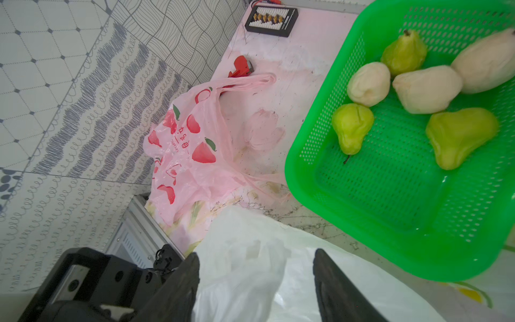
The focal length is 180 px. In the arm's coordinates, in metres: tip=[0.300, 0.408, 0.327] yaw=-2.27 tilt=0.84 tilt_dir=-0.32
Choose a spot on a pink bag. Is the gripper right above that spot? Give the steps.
Pink bag: at (188, 144)
Spot straight below the gripper: (313, 228)
Error right in the image ~ -0.243 m
Error up in the image ~ 0.164 m
Image right, in the arm's axes = (cos(yaw), sin(yaw)) = (cos(-2.27), sin(-2.27)) = (-0.644, -0.765)
Image up, in the arm's axes = (-sin(yaw), cos(yaw)) = (0.765, -0.644)
Move = error right * image right + error up * image up = -0.243 * (-0.644, -0.765) + 0.164 * (0.765, -0.644) = (0.282, 0.080) m
Target = tip + move = (0.300, 0.408) + (0.282, 0.080) = (0.582, 0.488) m
Length of the move = sqrt(0.282**2 + 0.080**2) = 0.293 m
Lined up (within 0.02 m)? 0.293 >= 0.02, so no
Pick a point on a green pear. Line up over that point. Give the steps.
Green pear: at (458, 131)
Spot straight below the gripper: (313, 228)
Error right in the image ~ 0.219 m
Error up in the image ~ 0.132 m
Image right, in the arm's axes = (cos(yaw), sin(yaw)) = (cos(-2.27), sin(-2.27)) = (-0.644, -0.765)
Image up, in the arm's axes = (-sin(yaw), cos(yaw)) = (0.765, -0.644)
Move = error right * image right + error up * image up = 0.219 * (-0.644, -0.765) + 0.132 * (0.765, -0.644) = (-0.040, -0.253) m
Target = tip + move = (0.300, 0.408) + (-0.040, -0.253) = (0.260, 0.155) m
Length of the move = sqrt((-0.040)**2 + (-0.253)**2) = 0.256 m
Lined up before the move (within 0.02 m)? 0.256 >= 0.02, so no
